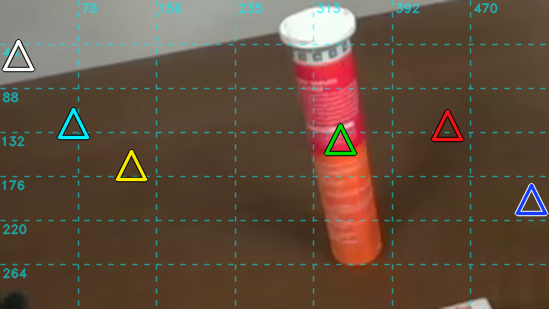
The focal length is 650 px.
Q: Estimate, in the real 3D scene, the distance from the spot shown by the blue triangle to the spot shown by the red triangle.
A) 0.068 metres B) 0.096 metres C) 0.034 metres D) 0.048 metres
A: B
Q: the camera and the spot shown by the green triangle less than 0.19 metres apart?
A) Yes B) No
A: B
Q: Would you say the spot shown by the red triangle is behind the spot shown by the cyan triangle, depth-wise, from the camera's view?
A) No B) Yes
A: A
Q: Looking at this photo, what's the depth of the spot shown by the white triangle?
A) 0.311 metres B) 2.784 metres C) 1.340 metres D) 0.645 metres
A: D
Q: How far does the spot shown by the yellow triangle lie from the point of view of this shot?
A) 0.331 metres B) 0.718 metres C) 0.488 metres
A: C
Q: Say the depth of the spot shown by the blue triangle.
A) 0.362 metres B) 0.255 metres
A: A
